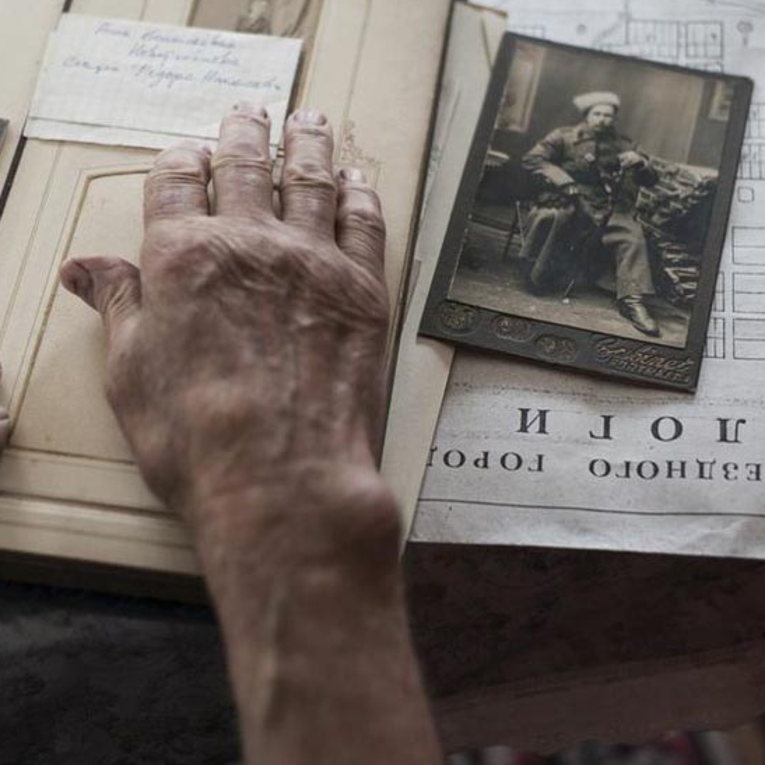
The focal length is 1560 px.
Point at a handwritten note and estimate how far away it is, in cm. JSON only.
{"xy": [154, 81], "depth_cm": 70.7}
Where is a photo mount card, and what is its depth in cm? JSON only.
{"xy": [593, 213], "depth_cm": 69.2}
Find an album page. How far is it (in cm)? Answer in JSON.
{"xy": [104, 206], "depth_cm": 67.3}
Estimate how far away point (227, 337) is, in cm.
59.2
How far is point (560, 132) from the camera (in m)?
0.717
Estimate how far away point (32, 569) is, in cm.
60.8
